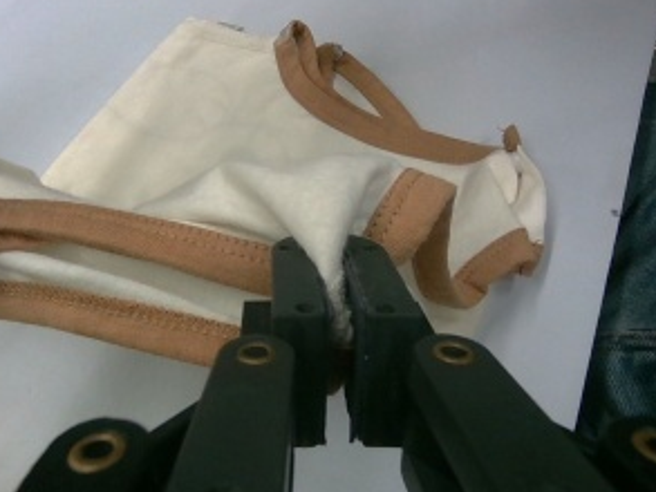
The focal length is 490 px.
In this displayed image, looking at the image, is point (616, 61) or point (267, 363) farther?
point (616, 61)

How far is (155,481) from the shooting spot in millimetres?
56

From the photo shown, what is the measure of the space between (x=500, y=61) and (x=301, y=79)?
0.327 feet

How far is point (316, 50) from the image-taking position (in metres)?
0.26

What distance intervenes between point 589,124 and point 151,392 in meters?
0.22

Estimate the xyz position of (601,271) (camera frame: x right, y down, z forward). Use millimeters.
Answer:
(101, 10, 190)

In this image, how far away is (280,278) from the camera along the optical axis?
0.09 m

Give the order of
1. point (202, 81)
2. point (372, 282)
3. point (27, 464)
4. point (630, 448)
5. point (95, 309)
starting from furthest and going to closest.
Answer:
point (202, 81)
point (27, 464)
point (95, 309)
point (372, 282)
point (630, 448)

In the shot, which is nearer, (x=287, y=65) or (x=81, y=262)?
(x=81, y=262)

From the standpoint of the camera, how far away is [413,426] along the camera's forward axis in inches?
3.00

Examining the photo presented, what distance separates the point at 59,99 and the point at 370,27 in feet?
0.62

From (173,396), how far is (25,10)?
32.0 cm

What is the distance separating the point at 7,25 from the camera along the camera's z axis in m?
0.33

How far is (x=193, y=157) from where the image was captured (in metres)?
0.24

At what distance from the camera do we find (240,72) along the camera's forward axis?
0.877ft

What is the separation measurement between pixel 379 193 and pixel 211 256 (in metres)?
0.05

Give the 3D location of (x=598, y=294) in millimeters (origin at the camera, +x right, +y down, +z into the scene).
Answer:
(98, 17, 186)

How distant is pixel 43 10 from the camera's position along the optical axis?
0.33 meters

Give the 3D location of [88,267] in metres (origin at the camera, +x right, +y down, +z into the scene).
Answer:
(-0.064, 0.006, 0.125)

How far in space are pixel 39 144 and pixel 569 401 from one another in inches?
11.15

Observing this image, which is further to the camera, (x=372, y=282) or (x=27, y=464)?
(x=27, y=464)

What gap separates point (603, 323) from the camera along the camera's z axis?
248 mm

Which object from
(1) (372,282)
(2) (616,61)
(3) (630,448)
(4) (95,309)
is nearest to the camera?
(3) (630,448)
